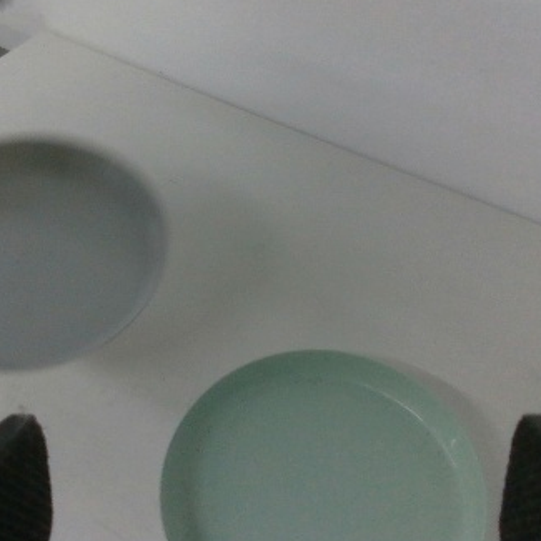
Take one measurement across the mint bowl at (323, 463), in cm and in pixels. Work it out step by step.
Physical size ≈ 19.9 cm
Opposite edges: (165, 461), (490, 461)
Size in the image = 490 − 165 = 325 px
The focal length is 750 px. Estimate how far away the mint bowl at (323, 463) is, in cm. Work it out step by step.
Depth = focal length × physical size ÷ size in the image = 750 × 19.9 ÷ 325 = 45.9 cm
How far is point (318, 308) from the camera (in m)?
0.549
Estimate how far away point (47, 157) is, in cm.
52.6
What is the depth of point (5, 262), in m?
0.497
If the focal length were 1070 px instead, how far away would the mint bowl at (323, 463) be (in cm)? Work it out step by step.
Depth = focal length × physical size ÷ size in the image = 1070 × 19.9 ÷ 325 = 65.5 cm
